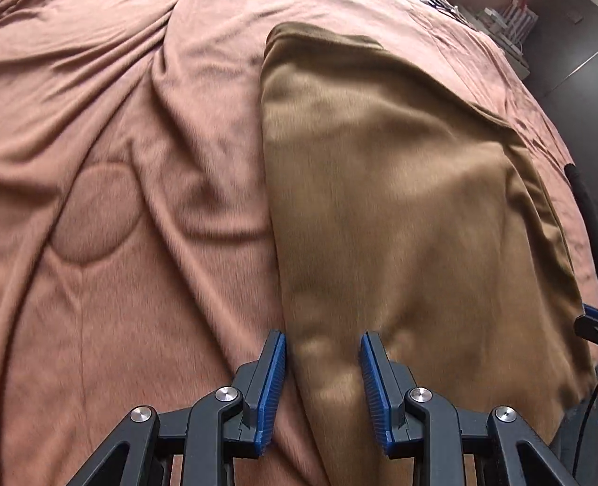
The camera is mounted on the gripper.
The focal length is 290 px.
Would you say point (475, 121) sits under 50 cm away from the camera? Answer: Yes.
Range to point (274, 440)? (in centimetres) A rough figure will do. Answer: About 10 cm.
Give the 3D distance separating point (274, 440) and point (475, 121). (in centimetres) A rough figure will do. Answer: About 28 cm.
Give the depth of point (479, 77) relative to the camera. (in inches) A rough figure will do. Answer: About 14 in.
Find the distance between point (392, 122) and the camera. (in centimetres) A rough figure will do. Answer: About 17 cm.
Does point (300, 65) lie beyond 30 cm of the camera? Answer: No.
